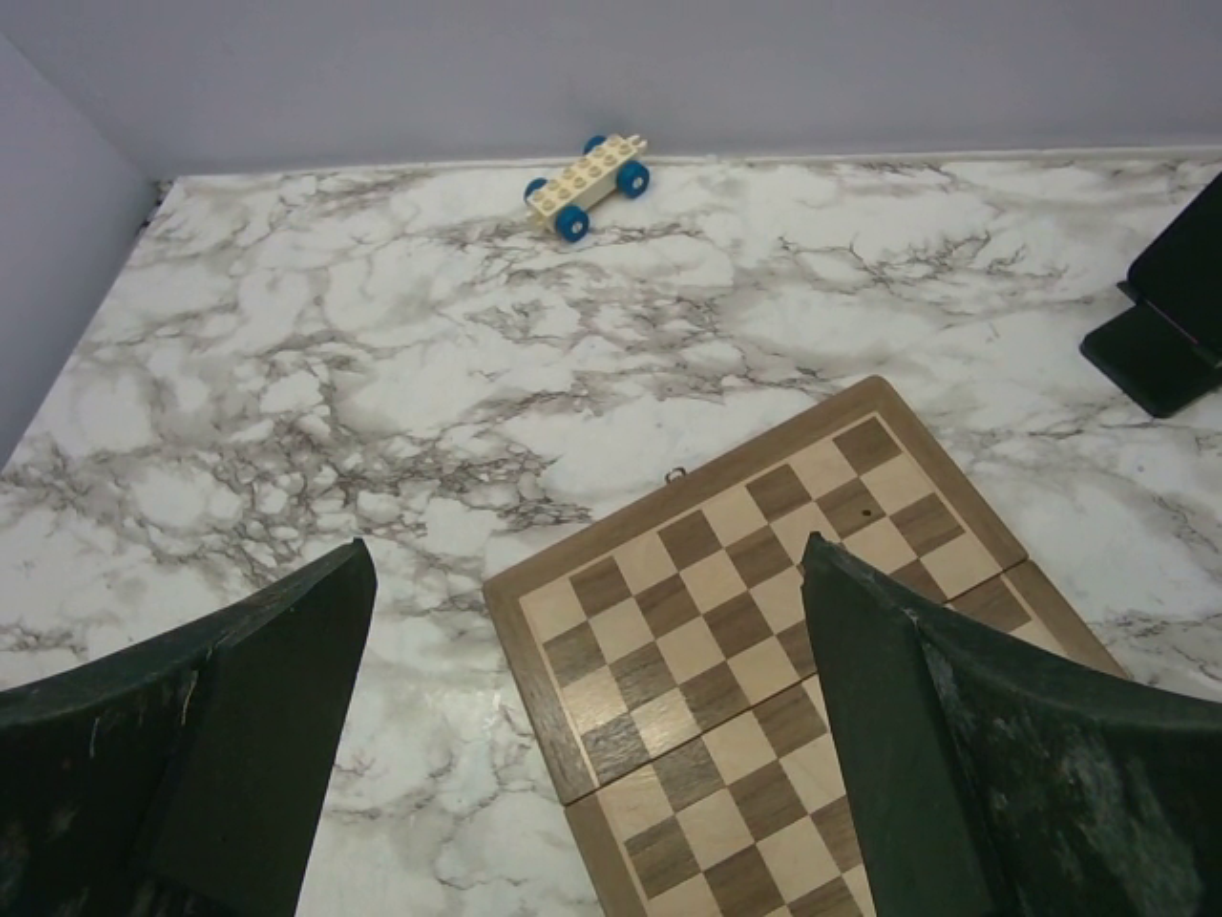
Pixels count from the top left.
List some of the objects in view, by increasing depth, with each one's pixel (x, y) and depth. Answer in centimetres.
1. wooden chessboard: [659, 656]; 42.9 cm
2. black plastic object: [1165, 352]; 45.5 cm
3. toy car base: [562, 203]; 60.6 cm

